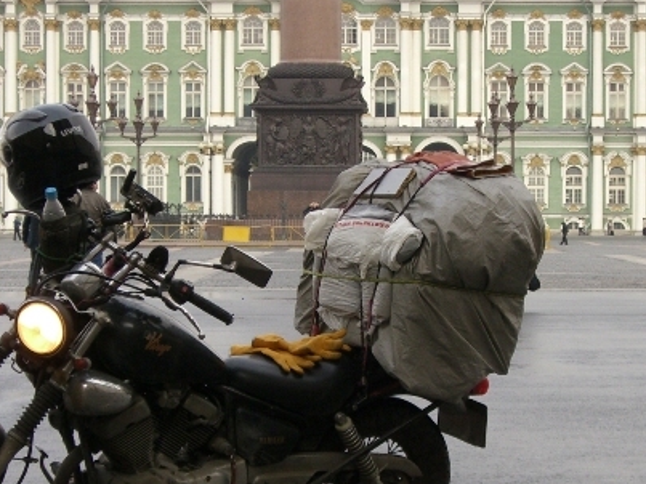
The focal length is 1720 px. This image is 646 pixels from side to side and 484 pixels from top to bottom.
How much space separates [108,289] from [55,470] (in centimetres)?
64

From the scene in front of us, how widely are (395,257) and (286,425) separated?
2.34 feet

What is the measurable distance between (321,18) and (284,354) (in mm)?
37226

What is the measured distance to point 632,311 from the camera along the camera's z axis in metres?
22.2

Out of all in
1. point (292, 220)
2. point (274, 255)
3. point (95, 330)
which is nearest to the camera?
point (95, 330)

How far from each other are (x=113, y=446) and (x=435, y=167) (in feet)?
5.47

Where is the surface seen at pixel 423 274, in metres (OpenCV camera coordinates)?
(0.36, 0.12, 6.16)

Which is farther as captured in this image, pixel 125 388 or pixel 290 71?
pixel 290 71

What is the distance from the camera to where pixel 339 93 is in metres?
46.9

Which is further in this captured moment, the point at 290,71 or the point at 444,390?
the point at 290,71

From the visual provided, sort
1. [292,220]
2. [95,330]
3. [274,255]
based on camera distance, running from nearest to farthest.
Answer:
1. [95,330]
2. [274,255]
3. [292,220]

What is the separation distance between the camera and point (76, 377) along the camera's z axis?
18.3 feet

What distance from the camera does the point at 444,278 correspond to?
6.17 m

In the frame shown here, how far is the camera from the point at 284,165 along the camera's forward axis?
1940 inches

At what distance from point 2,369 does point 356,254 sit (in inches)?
333

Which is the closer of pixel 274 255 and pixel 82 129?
pixel 82 129

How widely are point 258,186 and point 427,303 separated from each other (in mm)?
43955

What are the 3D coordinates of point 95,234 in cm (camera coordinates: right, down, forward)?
(-80, -2, 606)

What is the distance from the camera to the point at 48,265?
20.1 feet

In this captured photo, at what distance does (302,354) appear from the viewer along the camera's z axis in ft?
20.5

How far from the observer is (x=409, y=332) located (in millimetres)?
6164

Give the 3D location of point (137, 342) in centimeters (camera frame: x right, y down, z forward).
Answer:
(-61, 33, 571)

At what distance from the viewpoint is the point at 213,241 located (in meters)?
56.0
